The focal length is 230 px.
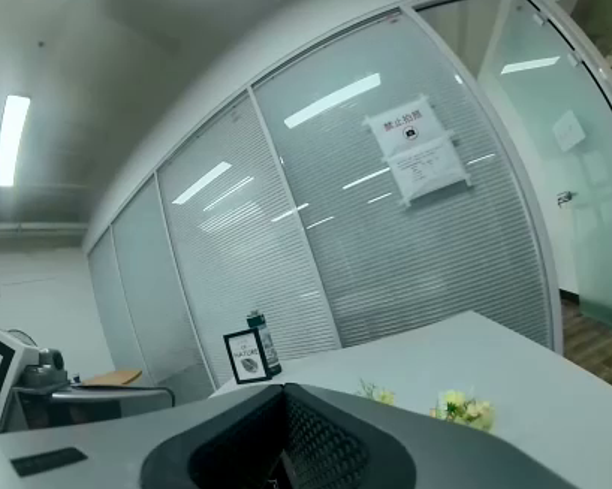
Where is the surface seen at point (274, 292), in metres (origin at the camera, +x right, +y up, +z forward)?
(-0.183, -0.280, 1.292)

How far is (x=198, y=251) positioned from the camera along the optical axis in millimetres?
1551

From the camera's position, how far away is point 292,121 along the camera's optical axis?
127.1 cm

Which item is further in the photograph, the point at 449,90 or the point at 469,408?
the point at 449,90

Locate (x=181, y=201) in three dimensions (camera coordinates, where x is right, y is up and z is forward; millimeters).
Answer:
(-969, 363, 1635)

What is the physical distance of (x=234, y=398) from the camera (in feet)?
0.269

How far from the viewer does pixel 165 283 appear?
171.8cm

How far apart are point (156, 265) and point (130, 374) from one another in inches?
38.15

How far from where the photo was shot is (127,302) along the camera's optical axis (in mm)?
2024

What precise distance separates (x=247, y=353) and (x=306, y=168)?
97.9cm

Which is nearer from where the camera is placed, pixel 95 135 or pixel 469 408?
pixel 469 408

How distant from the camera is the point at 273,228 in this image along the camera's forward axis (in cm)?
130.6

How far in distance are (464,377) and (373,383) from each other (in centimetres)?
22.4

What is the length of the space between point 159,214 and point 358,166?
65.60 inches

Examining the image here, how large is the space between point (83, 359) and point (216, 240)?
290.7 centimetres

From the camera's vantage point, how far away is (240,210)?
1.402 m

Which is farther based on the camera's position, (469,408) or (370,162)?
(370,162)

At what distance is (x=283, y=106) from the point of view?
51.02 inches

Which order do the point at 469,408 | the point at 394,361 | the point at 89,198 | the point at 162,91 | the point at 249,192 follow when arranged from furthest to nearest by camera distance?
1. the point at 89,198
2. the point at 162,91
3. the point at 249,192
4. the point at 394,361
5. the point at 469,408

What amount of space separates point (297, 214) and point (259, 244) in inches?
11.70

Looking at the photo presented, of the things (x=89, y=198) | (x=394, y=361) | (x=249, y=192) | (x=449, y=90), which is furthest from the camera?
(x=89, y=198)

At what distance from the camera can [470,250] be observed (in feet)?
3.038

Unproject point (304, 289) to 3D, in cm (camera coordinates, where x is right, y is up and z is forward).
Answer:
(-0.7, -24.5, 121.9)
